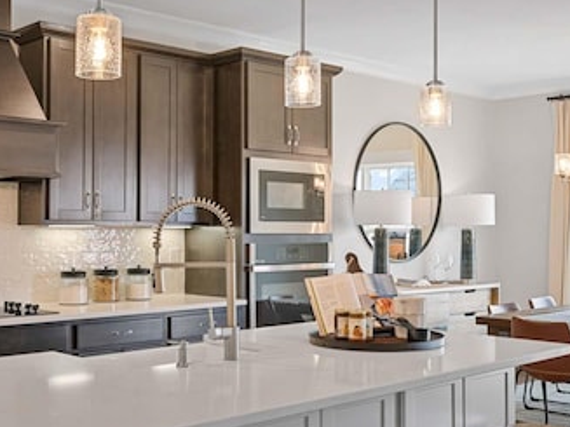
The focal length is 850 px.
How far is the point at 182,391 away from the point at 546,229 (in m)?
6.38

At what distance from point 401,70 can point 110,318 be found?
383 cm

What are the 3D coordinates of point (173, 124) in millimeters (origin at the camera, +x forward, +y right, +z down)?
(5322, -703, -559)

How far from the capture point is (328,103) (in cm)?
595

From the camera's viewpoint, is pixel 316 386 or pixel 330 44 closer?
pixel 316 386

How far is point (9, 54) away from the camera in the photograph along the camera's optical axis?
4.40 metres

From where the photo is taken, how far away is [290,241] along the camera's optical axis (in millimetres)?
5627

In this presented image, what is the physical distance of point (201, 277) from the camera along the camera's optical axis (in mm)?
5567

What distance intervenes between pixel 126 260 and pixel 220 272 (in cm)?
61

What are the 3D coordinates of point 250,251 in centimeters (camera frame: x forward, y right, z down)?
(536, -22, 24)

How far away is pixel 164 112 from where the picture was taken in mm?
5270

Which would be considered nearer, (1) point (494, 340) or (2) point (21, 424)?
(2) point (21, 424)

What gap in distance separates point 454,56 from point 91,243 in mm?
3356

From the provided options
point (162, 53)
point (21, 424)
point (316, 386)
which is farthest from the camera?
point (162, 53)

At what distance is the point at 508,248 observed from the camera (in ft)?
27.2

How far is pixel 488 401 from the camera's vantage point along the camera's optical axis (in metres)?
3.25

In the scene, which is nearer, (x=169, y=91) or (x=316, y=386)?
(x=316, y=386)

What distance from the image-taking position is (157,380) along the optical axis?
7.92 ft

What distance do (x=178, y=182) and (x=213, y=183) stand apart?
11.6 inches

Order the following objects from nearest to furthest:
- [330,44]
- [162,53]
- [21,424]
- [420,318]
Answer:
1. [21,424]
2. [420,318]
3. [162,53]
4. [330,44]

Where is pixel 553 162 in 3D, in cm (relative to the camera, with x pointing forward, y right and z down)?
(802, 248, -47)

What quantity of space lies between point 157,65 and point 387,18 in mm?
1550

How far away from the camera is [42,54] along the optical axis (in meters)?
4.63
